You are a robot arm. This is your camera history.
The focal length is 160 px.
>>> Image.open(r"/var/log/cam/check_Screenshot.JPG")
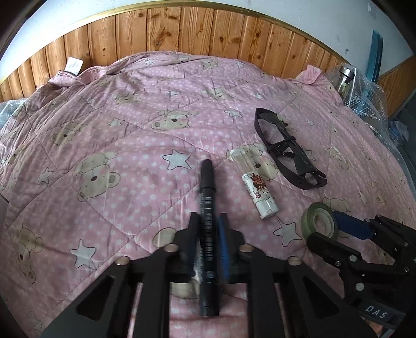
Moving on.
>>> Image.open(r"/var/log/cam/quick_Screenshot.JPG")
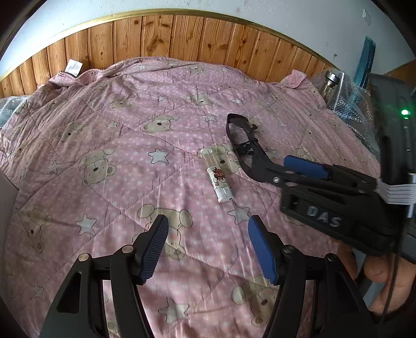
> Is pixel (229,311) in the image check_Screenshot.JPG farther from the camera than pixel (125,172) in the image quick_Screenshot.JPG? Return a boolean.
False
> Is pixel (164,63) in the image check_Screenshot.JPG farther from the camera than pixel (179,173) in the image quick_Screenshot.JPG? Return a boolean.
True
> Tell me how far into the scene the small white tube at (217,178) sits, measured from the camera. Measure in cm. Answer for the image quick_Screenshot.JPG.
Roughly 19 cm
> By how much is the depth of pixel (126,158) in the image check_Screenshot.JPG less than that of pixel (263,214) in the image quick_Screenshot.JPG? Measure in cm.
3 cm
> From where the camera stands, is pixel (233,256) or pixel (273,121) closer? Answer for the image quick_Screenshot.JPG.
Pixel (233,256)
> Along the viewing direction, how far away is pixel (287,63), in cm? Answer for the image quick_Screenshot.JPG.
Roughly 46 cm
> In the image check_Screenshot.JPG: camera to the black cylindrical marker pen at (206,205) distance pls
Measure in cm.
Roughly 13 cm
